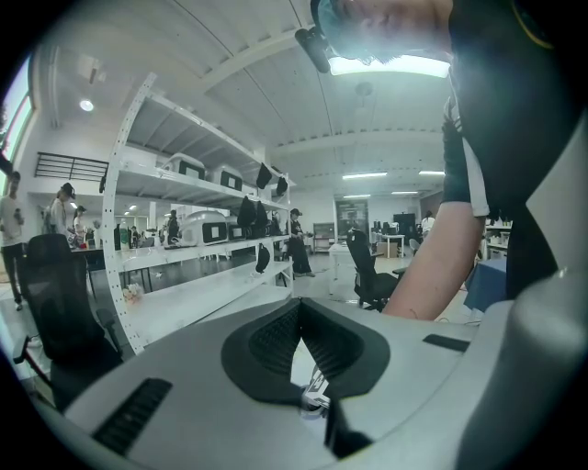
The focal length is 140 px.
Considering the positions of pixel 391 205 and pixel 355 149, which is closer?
pixel 355 149

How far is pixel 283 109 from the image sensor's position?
1.841 metres

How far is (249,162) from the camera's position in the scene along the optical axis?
4.717 ft

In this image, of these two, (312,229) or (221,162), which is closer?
(221,162)

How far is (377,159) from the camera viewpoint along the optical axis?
3.425 metres

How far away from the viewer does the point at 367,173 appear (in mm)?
3623

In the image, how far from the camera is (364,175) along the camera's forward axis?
12.101ft

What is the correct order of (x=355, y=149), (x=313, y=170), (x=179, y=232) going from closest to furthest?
(x=179, y=232) → (x=355, y=149) → (x=313, y=170)

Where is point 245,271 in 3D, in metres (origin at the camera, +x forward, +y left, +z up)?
(1.825, 0.699, -0.540)

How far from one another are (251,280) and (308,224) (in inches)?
174.10

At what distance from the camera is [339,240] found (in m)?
5.577

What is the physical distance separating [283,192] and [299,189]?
3803 mm

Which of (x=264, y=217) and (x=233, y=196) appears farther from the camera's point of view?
(x=264, y=217)

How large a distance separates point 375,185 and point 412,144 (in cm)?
268.0

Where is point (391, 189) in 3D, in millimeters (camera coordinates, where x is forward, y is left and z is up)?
(4958, -3961, 1784)

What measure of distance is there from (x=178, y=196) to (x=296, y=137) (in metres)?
2.627

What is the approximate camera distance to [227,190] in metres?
1.003

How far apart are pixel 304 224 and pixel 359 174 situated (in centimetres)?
283.9

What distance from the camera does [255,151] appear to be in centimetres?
260.1

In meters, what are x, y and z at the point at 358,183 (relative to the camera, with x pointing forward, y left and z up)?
(5.165, -2.530, 2.002)

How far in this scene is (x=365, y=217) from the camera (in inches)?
209.69

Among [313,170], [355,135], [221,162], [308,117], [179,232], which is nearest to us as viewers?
[179,232]

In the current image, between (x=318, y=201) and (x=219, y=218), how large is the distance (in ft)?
15.872
